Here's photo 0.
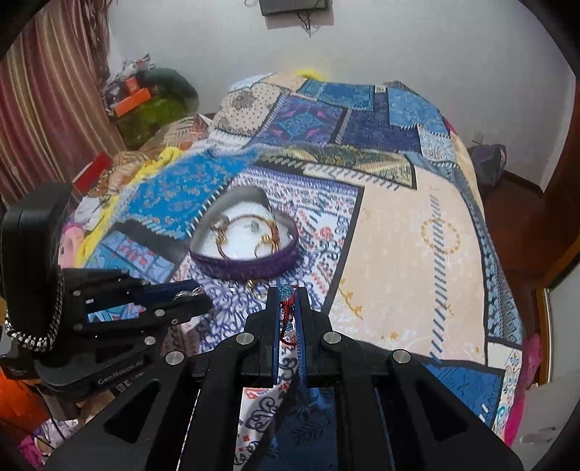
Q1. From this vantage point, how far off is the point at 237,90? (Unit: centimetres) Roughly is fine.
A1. The point at 237,90 sits about 60 centimeters away.

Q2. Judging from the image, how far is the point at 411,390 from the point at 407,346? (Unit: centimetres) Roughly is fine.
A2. Straight line: 12 centimeters.

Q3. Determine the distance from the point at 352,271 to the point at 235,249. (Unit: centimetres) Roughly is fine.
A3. About 11 centimeters, straight-line.

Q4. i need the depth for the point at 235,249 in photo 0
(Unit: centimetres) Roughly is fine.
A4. Somewhere near 20 centimeters.

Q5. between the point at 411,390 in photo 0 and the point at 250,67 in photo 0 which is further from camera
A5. The more distant is the point at 250,67 in photo 0.

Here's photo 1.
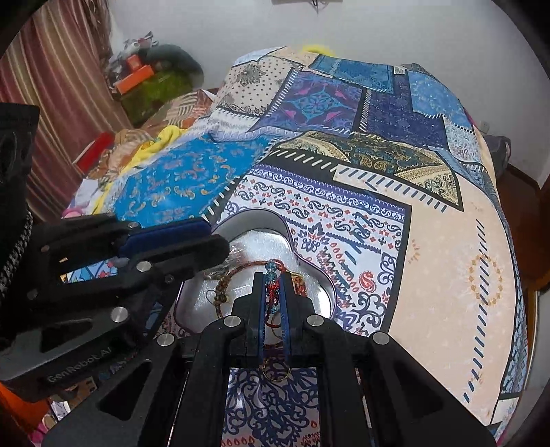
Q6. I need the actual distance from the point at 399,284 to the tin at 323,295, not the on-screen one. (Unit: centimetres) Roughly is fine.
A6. That's roughly 7 centimeters.

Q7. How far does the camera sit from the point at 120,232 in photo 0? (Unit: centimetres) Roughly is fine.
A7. Roughly 26 centimeters from the viewpoint.

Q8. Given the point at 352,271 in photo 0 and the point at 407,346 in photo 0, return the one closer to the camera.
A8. That's the point at 407,346 in photo 0.

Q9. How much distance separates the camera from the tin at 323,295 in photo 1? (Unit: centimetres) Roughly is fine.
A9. Roughly 13 centimeters.

